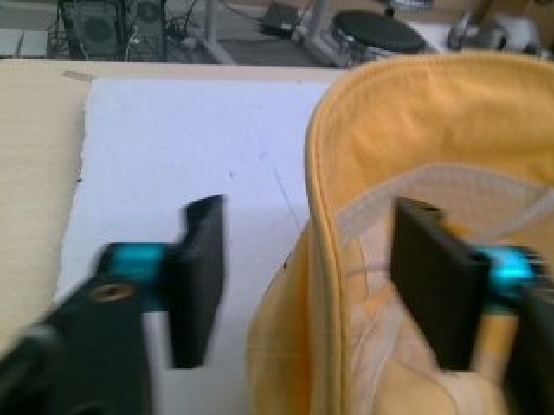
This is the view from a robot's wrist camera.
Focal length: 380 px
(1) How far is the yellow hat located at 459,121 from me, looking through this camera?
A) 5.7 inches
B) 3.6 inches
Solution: A) 5.7 inches
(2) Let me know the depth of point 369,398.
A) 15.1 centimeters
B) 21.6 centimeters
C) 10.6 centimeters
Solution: A) 15.1 centimeters
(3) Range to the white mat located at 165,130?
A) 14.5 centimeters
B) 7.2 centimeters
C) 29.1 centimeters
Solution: C) 29.1 centimeters
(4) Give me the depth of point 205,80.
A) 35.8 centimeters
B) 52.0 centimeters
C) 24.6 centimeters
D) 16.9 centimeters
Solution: A) 35.8 centimeters
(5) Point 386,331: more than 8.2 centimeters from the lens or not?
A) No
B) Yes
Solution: B) Yes
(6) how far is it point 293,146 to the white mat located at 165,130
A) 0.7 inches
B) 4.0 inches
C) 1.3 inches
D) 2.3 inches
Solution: B) 4.0 inches
